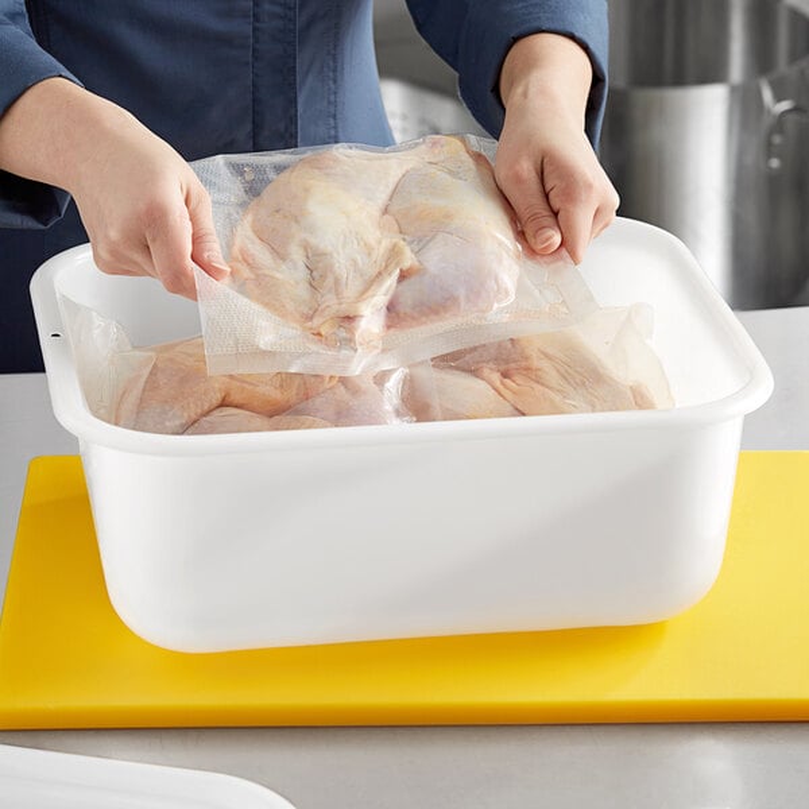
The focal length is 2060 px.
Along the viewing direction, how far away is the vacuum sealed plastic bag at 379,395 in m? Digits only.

1.069

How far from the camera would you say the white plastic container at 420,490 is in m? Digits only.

0.994

